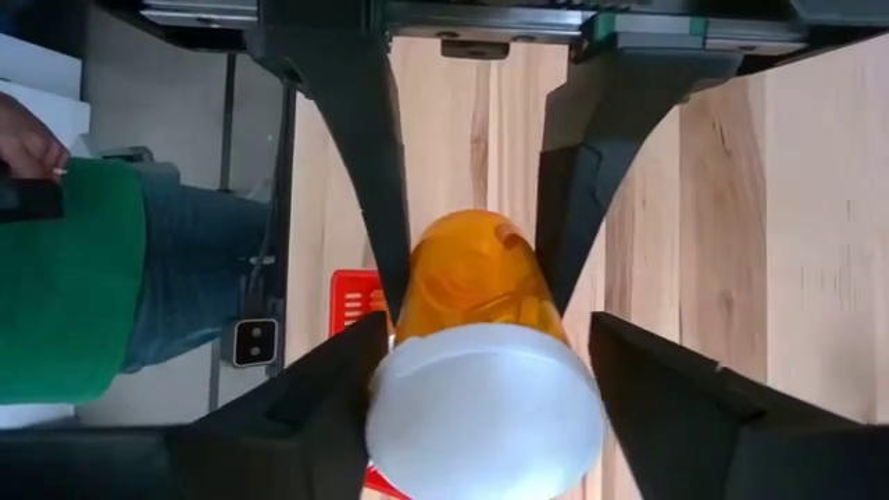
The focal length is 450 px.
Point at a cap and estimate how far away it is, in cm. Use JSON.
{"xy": [486, 425], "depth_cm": 7.7}
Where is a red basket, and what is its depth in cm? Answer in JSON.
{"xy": [356, 290], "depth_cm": 35.1}
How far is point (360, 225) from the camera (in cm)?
41.1
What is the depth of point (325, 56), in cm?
9.5
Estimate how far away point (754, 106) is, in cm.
25.7
